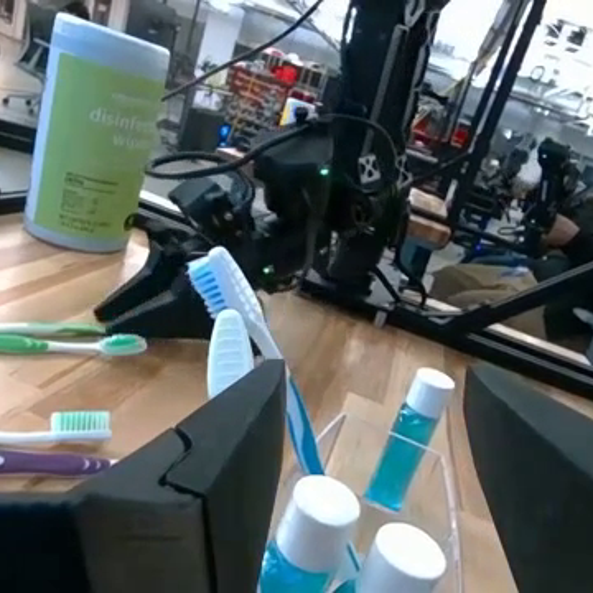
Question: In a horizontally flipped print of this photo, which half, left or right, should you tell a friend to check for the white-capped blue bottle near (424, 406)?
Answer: left

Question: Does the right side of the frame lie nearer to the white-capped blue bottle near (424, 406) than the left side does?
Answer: yes

